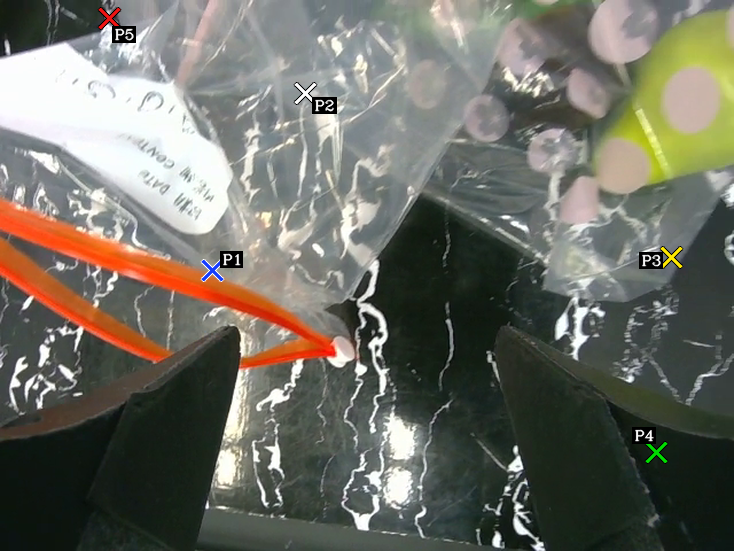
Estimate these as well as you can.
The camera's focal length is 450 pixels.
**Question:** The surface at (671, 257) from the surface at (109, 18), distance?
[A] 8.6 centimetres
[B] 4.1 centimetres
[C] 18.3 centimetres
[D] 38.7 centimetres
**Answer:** [D]

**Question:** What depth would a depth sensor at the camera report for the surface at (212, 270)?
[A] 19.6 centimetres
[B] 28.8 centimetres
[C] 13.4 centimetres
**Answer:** [B]

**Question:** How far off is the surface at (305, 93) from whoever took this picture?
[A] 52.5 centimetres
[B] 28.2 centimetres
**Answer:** [B]

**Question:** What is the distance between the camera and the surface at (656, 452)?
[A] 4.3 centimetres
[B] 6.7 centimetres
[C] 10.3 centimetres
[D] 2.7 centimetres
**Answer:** [B]

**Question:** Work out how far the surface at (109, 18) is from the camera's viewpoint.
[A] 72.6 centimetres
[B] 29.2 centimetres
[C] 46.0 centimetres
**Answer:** [B]

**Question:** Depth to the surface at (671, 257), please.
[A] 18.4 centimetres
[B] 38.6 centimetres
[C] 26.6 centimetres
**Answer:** [C]

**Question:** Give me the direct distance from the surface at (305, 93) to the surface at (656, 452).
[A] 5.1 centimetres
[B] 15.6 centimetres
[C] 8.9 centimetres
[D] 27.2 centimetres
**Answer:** [D]

